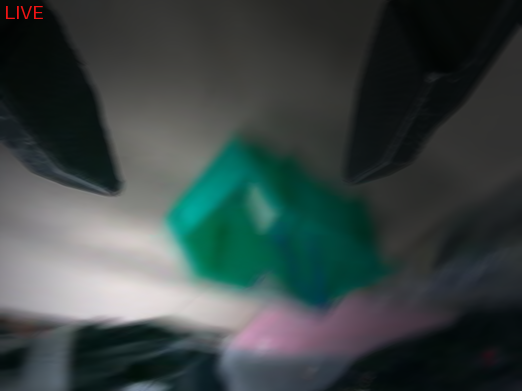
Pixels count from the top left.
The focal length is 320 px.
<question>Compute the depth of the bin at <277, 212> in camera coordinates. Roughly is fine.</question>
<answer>237 mm</answer>
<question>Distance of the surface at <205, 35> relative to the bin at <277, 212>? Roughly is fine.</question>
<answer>126 mm</answer>
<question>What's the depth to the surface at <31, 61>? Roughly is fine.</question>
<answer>63 mm</answer>
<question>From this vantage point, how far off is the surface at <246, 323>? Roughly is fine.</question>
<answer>604 mm</answer>
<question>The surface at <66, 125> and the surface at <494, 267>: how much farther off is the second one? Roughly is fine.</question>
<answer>234 mm</answer>
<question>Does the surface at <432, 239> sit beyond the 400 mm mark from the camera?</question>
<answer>No</answer>
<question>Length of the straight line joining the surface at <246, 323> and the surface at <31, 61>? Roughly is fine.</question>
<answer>606 mm</answer>
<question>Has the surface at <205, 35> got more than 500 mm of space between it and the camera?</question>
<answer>No</answer>
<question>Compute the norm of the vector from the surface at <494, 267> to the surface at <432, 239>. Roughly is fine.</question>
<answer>61 mm</answer>
